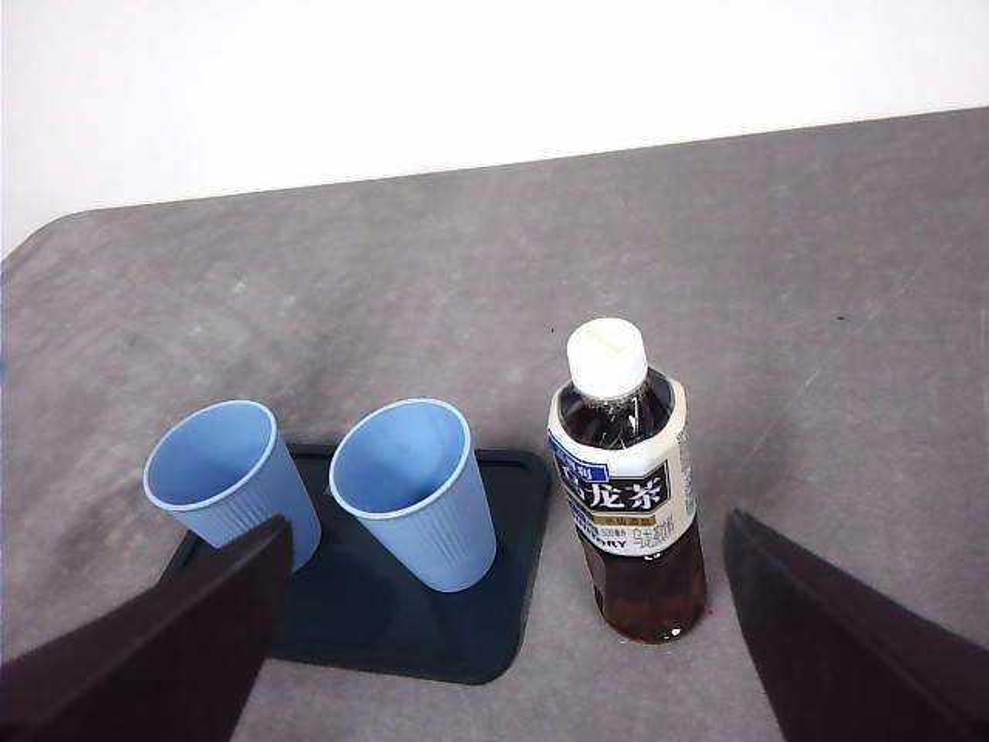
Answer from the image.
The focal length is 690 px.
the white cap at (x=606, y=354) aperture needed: 2.9 centimetres
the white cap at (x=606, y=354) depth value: 26.9 centimetres
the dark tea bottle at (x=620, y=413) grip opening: 5.4 centimetres
